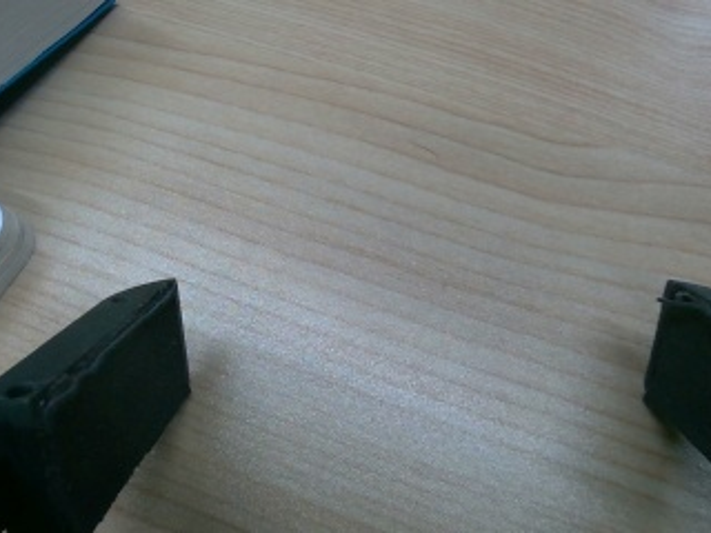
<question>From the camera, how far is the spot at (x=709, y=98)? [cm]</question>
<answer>Roughly 12.6 cm from the viewpoint.</answer>
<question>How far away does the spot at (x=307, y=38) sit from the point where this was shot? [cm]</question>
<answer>Its depth is about 14.2 cm.</answer>
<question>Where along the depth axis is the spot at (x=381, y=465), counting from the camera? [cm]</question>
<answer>Estimated at 8.9 cm.</answer>
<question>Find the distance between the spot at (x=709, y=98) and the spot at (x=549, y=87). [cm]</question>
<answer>About 4.3 cm apart.</answer>
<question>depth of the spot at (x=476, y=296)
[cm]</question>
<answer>I'd say 10.4 cm.</answer>
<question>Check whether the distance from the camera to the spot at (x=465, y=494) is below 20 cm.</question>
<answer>yes</answer>
